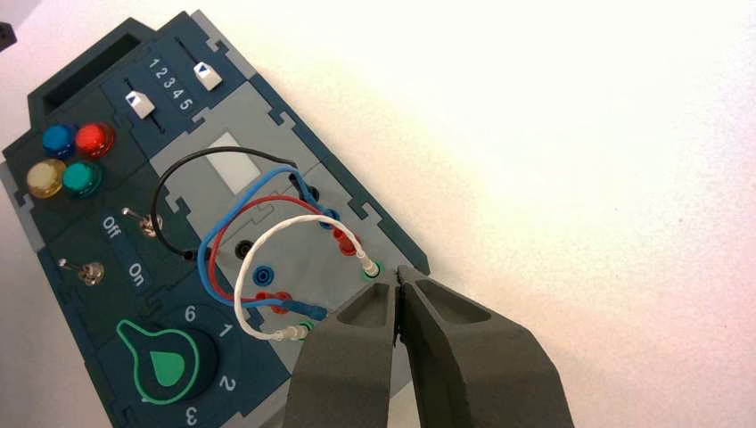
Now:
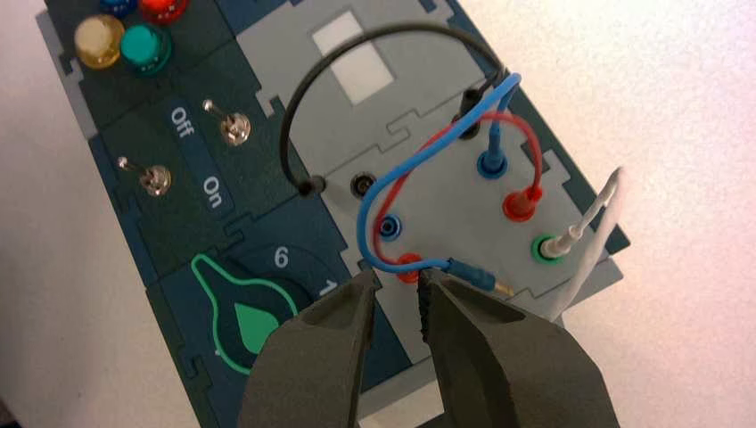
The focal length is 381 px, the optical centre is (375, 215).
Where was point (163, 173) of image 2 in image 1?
[97, 267]
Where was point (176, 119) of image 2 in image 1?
[107, 225]
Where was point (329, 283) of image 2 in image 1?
[226, 326]
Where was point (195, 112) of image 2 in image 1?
[120, 218]
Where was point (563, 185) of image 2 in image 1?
[378, 224]
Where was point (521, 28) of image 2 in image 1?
[371, 120]
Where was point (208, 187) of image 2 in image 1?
[132, 272]
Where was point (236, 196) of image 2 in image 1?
[154, 274]
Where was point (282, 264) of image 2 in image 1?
[190, 319]
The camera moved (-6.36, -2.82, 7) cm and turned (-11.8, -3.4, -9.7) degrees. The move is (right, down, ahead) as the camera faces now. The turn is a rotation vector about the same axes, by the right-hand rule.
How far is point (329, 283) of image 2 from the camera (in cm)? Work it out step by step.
Match in image 1: (226, 326)
Lens distortion: small
With the camera's turn undone = (226, 326) rotated by (11.8, 3.4, 9.7) degrees = (246, 220)
Parallax in x = 246 - 329 = -83 px
Pixels from centre = 246 - 375 = -129 px
Depth = (focal length * move right - pixels from centre * move ahead) / parallax = (381 * (-6.36) - (-129) * 7) / (-83) = (-2423.16 - (-903)) / (-83) = -1520.16 / (-83) = 18.3 cm
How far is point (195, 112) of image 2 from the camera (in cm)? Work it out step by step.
Match in image 1: (120, 218)
Lens distortion: small
With the camera's turn undone = (120, 218) rotated by (11.8, 3.4, 9.7) degrees = (154, 99)
Parallax in x = 154 - 195 = -41 px
Pixels from centre = 154 - 375 = -221 px
Depth = (focal length * move right - pixels from centre * move ahead) / parallax = (381 * (-6.36) - (-221) * 7) / (-41) = (-2423.16 - (-1547)) / (-41) = -876.16 / (-41) = 21.4 cm
